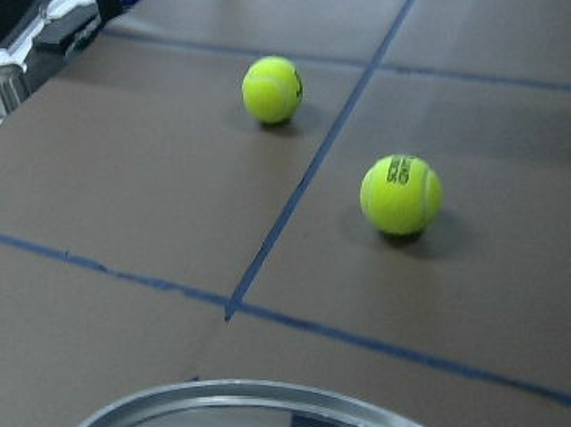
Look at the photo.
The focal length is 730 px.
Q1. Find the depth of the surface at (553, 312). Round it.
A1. 0.58 meters, roughly.

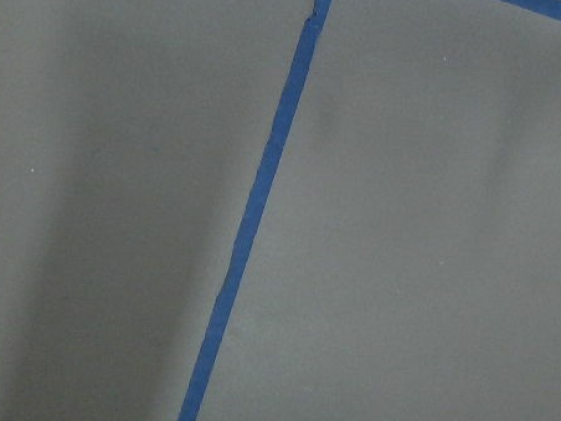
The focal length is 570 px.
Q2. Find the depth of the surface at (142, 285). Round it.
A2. 0.33 meters, roughly.

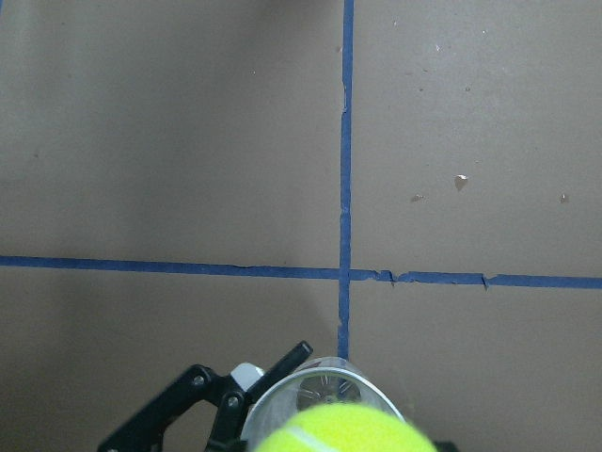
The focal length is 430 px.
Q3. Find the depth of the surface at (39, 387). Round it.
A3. 0.41 meters, roughly.

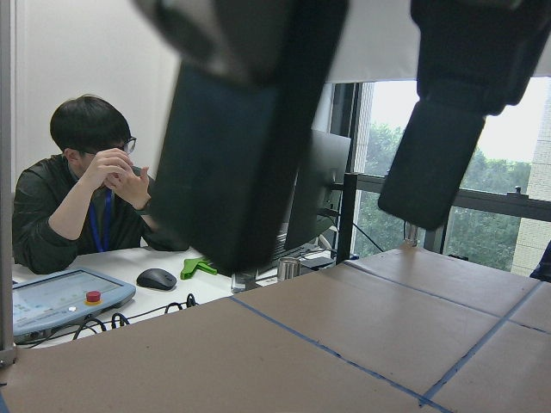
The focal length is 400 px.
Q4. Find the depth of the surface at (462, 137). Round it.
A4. 0.12 meters, roughly.

